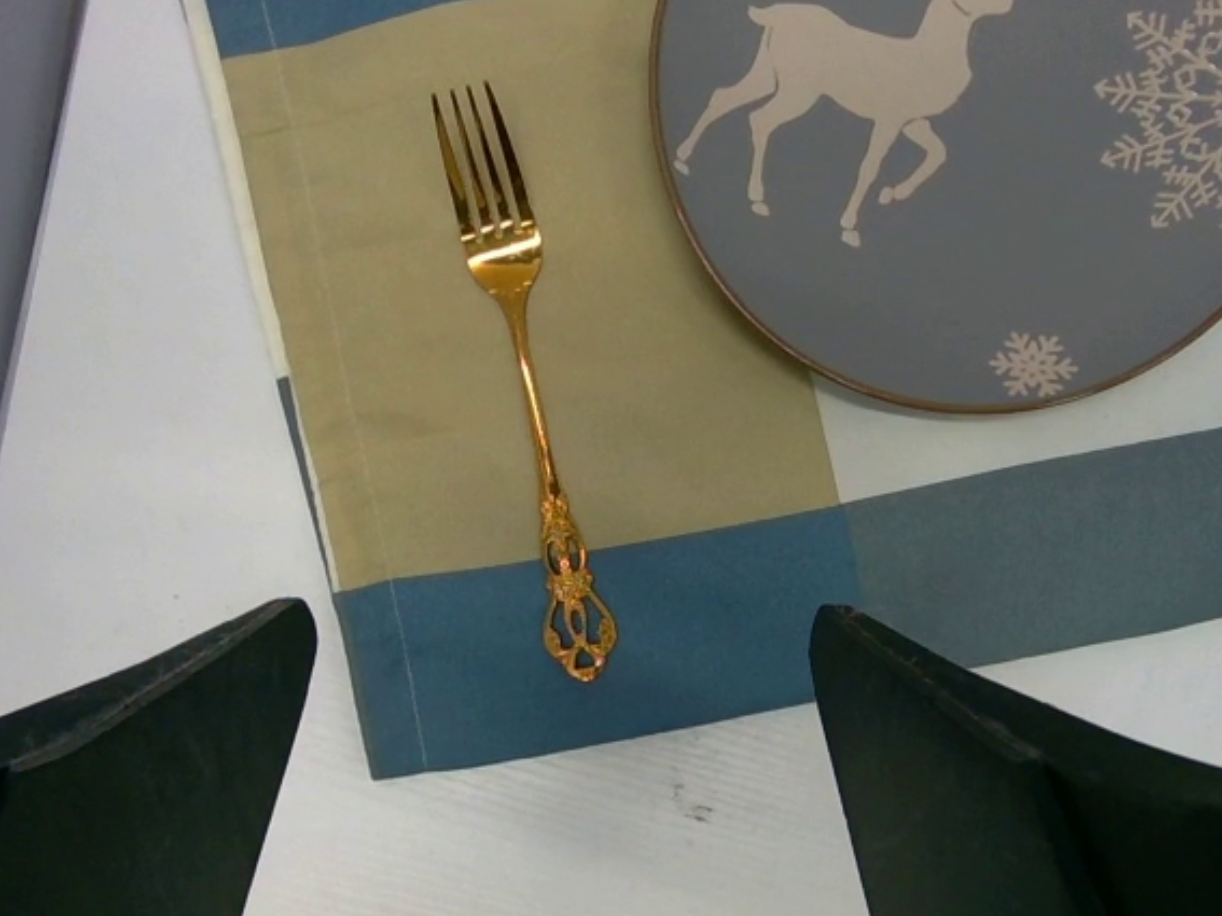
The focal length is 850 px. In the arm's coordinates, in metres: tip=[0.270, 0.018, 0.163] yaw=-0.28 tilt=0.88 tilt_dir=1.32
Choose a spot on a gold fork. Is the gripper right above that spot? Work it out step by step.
Gold fork: at (505, 257)
Going straight down, the gripper lands at: (593, 569)
Gap right in the picture ~ -0.030 m
Gap up in the picture ~ 0.109 m
Picture right, in the arm's axes = (cos(yaw), sin(yaw)) = (cos(-0.28), sin(-0.28)) = (0.961, -0.276)
Picture up, in the arm's axes = (-sin(yaw), cos(yaw)) = (0.276, 0.961)
Move = gap right * picture right + gap up * picture up = -0.030 * (0.961, -0.276) + 0.109 * (0.276, 0.961) = (0.001, 0.113) m
Goal = tip + move = (0.270, 0.018) + (0.001, 0.113) = (0.271, 0.131) m
Distance to move = sqrt(0.001**2 + 0.113**2) = 0.113 m
Lined up (within 0.02 m)? 0.113 >= 0.02, so no
